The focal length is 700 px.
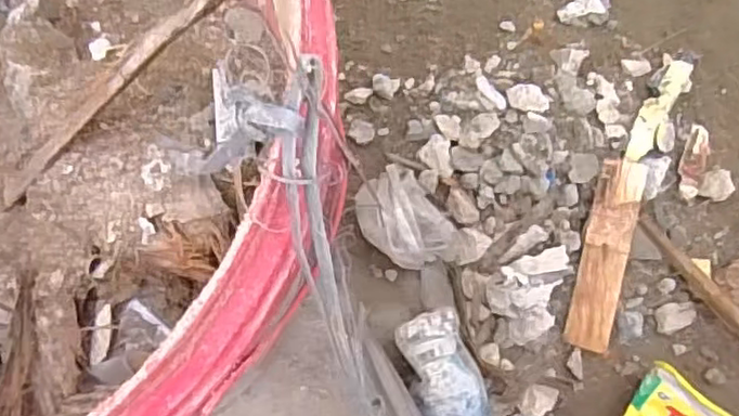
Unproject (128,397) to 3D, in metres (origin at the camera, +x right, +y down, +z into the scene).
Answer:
(-0.062, 0.049, 0.185)

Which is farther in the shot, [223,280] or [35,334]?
[35,334]

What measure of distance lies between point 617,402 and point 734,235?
16.9 cm

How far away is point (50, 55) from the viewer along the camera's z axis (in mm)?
330

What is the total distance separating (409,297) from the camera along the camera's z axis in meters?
0.56

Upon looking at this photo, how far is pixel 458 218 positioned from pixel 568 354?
13.8cm

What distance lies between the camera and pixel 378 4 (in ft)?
2.03

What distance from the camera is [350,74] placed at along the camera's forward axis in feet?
1.99

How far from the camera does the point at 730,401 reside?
0.54 meters

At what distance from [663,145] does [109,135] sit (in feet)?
1.37

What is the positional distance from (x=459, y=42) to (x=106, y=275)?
39.3cm

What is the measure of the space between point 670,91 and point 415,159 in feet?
0.71

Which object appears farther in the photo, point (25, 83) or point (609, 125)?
point (609, 125)

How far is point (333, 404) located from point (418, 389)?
93 mm

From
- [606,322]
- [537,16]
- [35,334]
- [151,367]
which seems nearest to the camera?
[151,367]

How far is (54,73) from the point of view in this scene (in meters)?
0.33

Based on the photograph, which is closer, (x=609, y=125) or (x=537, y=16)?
(x=609, y=125)

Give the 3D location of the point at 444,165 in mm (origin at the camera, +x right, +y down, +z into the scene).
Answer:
(60, -34, 561)

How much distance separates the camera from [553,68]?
1.865 ft

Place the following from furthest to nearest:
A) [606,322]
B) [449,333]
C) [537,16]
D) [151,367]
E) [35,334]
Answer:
[537,16] → [606,322] → [449,333] → [35,334] → [151,367]

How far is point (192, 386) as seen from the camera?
0.21 m

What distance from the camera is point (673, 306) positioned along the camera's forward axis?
0.55 metres

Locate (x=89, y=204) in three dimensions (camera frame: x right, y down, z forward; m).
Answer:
(-0.116, -0.001, 0.300)
